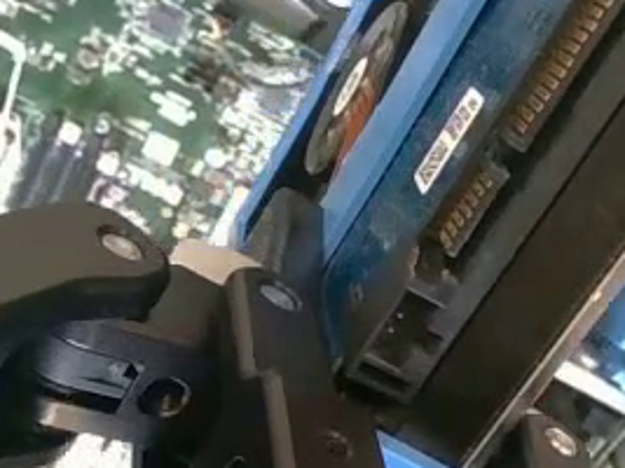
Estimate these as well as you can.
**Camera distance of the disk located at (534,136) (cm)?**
10.7

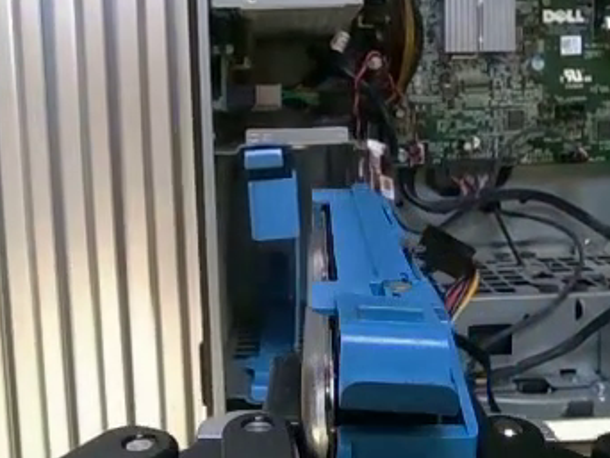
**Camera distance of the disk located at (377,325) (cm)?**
11.9

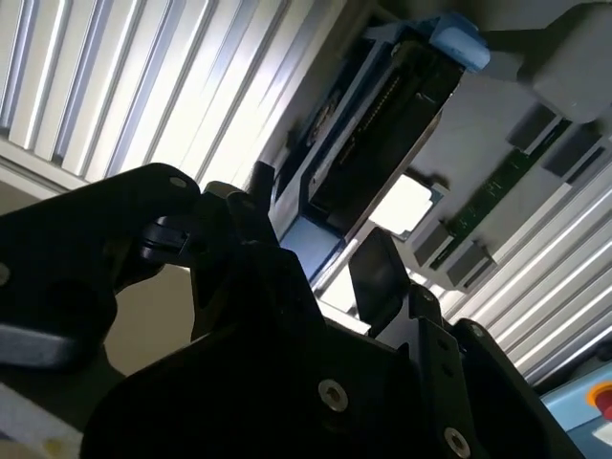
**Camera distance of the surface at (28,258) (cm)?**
6.5

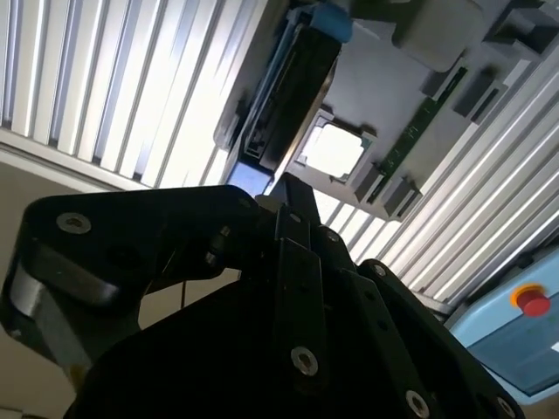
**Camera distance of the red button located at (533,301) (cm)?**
36.9

